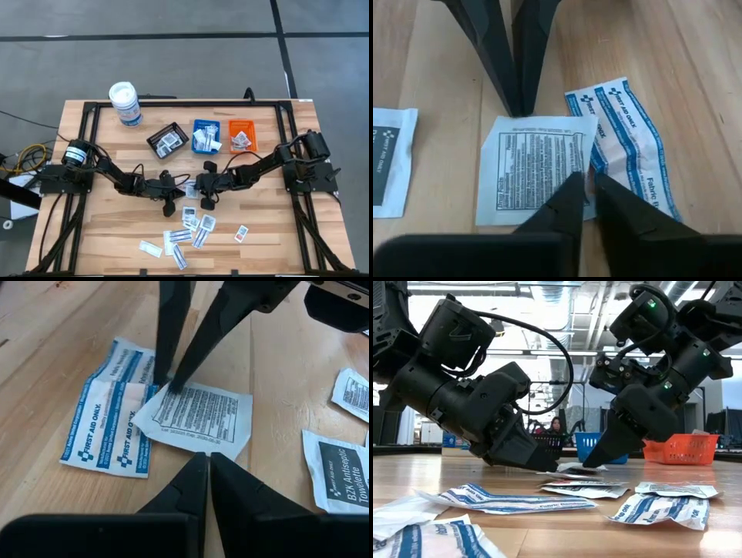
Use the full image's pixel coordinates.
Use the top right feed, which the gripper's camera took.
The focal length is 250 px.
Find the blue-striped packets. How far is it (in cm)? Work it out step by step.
Location: (633, 146)
Endpoints: (595, 168), (661, 141)
Size in pixels = √((661 - 595)² + (168 - 141)²) = 71 px
Physical size ≈ 3.6 cm
Distance from the camera = focal length × physical size / size in pixels = 250 × 3.6 / 71 = 12.7 cm
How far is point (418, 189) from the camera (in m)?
0.109
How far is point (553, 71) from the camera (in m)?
0.137
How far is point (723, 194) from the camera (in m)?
0.111
